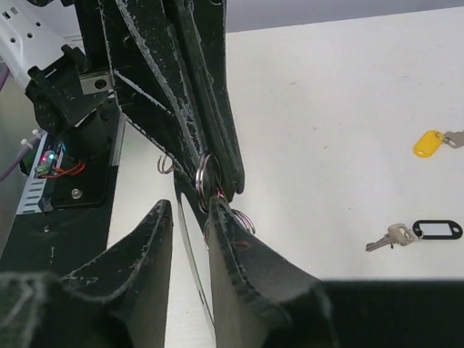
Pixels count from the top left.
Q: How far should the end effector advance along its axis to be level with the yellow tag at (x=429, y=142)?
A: 0.243 meters.
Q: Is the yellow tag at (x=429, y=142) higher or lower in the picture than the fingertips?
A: Higher.
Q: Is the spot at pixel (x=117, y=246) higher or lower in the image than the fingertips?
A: Lower.
